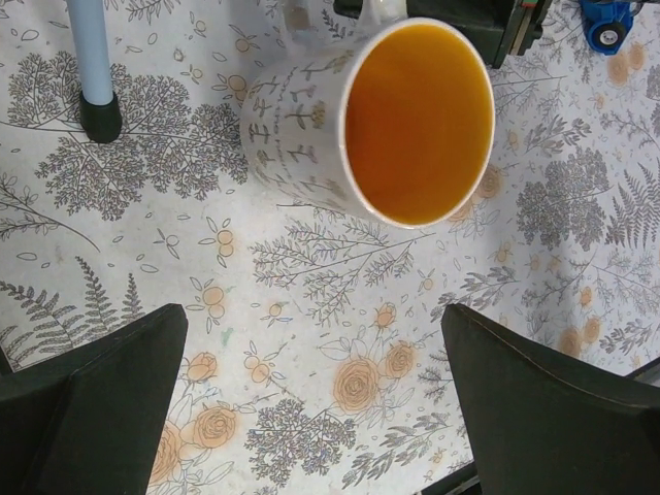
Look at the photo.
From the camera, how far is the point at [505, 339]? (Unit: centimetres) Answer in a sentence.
Seen from the camera, the point at [505, 339] lies at a depth of 10.7 cm.
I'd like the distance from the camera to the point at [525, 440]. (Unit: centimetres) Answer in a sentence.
In camera coordinates, the point at [525, 440] has a depth of 9.2 cm.
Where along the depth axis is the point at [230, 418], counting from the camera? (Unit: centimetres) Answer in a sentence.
In this image, the depth of the point at [230, 418] is roughly 27.8 cm.
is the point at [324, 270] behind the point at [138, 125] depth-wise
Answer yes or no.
yes
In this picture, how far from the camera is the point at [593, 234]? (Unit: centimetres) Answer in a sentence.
The depth at the point at [593, 234] is 46.8 cm.
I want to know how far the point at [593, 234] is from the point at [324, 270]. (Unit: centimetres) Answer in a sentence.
Measured point to point, the point at [593, 234] and the point at [324, 270] are 32.5 cm apart.
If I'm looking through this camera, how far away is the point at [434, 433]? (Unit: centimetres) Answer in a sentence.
The depth of the point at [434, 433] is 36.5 cm.
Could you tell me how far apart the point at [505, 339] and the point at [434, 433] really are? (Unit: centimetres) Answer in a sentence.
Measured point to point, the point at [505, 339] and the point at [434, 433] are 29.3 cm apart.
